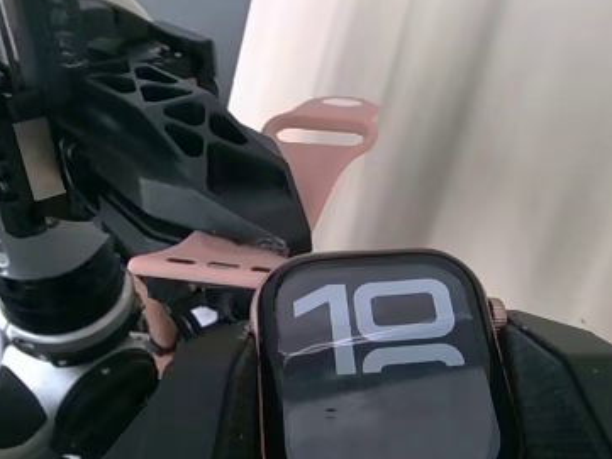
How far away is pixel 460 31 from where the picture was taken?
0.862ft

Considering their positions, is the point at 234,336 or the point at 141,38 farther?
the point at 141,38

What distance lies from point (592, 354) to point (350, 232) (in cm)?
24.7

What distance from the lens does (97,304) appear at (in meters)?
0.319

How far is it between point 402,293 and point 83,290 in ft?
0.800

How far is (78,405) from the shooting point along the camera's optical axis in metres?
0.331

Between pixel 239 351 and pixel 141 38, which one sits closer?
pixel 239 351

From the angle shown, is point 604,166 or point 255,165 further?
point 604,166

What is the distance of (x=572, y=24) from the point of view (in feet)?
0.652

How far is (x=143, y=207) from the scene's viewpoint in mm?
126

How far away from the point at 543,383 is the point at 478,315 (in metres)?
0.018

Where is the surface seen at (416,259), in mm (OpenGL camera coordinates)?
(17, -5, -103)

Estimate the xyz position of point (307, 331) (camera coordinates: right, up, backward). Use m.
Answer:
(0.000, -0.015, -0.095)

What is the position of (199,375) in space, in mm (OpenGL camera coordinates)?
(-13, -18, -81)

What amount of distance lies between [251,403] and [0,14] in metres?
0.108

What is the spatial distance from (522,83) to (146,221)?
0.134 m

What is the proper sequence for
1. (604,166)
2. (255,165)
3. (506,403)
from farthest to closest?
(604,166) → (255,165) → (506,403)

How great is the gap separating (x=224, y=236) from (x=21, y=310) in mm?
231

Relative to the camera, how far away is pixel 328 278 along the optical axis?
101mm

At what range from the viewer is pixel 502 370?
9.1 centimetres

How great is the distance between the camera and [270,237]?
0.112 metres

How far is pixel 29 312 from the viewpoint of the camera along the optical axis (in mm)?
312

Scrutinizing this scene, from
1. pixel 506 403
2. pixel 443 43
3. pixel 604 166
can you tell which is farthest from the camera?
pixel 443 43
